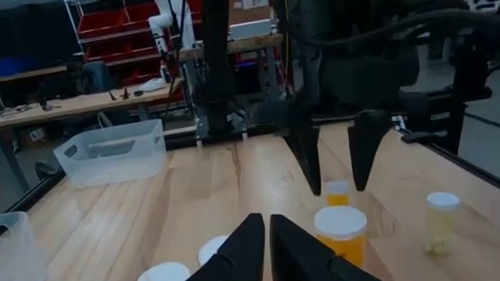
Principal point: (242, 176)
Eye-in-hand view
Report the 3D vector pointing from the gripper's fingertips to the pale yellow translucent medicine bottle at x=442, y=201. Axes: x right, y down, z forward. Units: mm.
Answer: (180, 4, 189)
